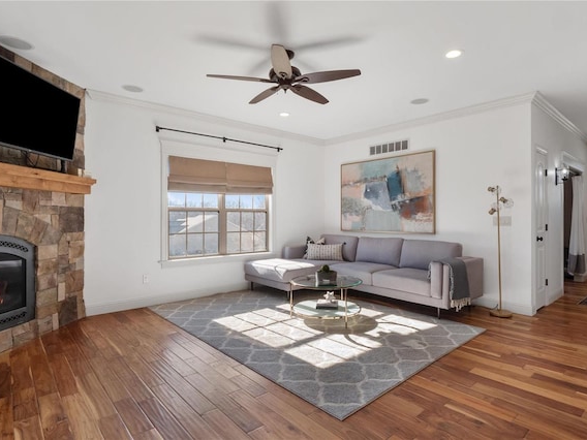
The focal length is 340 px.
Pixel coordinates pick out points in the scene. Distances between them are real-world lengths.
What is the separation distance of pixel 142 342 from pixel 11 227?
1.60 metres

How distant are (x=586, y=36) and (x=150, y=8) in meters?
3.43

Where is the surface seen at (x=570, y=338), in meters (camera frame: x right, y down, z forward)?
(2.75, 1.17, 3.35)

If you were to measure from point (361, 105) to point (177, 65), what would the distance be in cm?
238

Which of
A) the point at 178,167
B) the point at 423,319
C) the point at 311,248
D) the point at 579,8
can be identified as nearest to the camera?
the point at 579,8

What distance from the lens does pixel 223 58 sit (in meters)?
3.24

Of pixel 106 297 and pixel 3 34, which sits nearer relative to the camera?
pixel 3 34

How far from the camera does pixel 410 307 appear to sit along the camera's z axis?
456 cm

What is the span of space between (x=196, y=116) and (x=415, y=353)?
4.16 metres

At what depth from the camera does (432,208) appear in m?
5.05

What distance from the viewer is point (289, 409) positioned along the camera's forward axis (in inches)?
85.8

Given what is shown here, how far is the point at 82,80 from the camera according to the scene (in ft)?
12.4

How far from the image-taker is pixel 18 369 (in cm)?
274

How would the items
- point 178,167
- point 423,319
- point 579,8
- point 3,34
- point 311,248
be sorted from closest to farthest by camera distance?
point 579,8, point 3,34, point 423,319, point 178,167, point 311,248

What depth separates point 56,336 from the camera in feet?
11.4

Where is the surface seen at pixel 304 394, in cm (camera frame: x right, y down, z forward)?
(8, 119, 235)

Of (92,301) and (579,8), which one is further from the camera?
(92,301)

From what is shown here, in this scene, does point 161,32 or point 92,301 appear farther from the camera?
point 92,301

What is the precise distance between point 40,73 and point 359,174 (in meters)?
4.56

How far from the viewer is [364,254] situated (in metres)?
5.55

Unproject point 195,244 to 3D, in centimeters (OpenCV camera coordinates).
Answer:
(-146, 37, 519)

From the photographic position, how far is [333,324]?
380 centimetres

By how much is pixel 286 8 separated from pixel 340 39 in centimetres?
62
